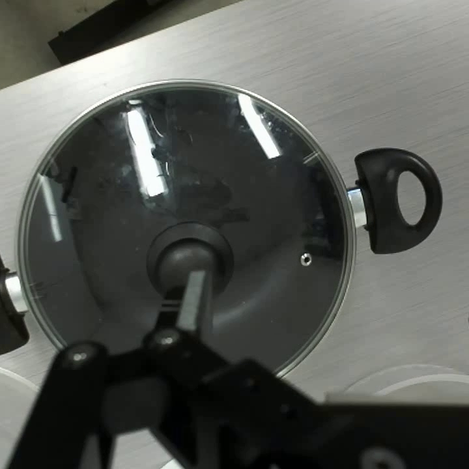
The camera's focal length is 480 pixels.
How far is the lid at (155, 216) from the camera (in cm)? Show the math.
True size: about 24.5 cm
Edge pixels: (25, 202), (351, 238)
Apparent size = sqrt((351 - 25)^2 + (238 - 202)^2) = 328 px
Distance = focal length * true size / apparent size = 480 * 24.5 / 328 = 35.9 cm
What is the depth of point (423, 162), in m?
0.35
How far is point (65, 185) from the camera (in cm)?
35.5
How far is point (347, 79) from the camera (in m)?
0.45
